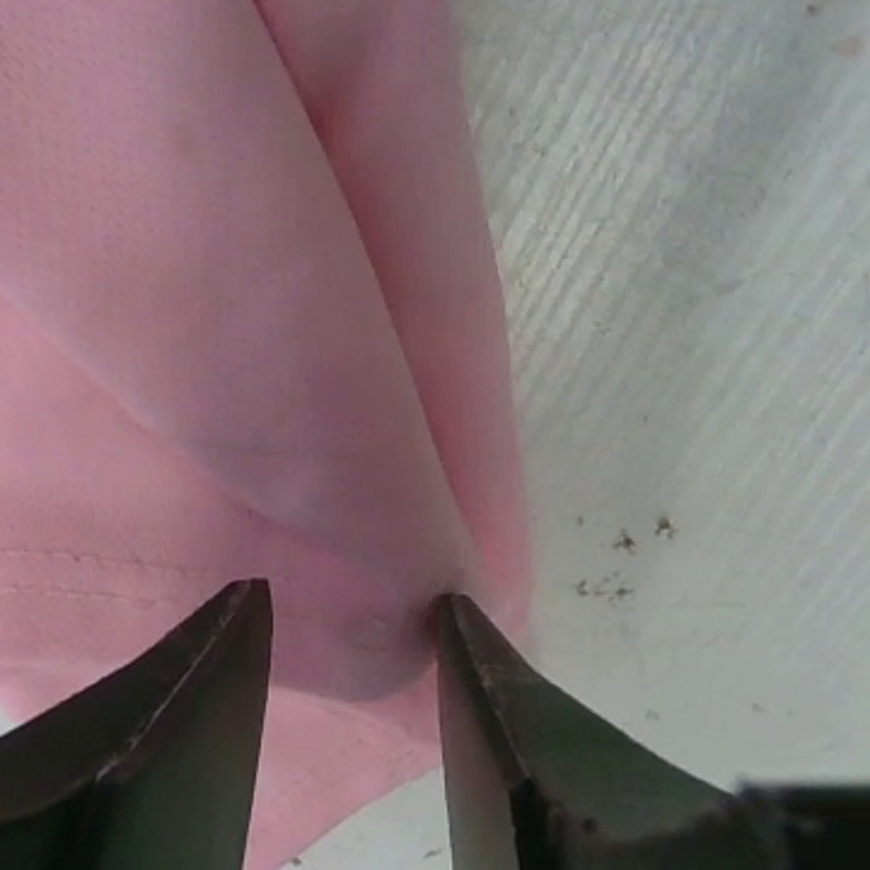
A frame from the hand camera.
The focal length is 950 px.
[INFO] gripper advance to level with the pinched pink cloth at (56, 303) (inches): 0.9
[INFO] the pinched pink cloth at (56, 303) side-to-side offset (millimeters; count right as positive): -40
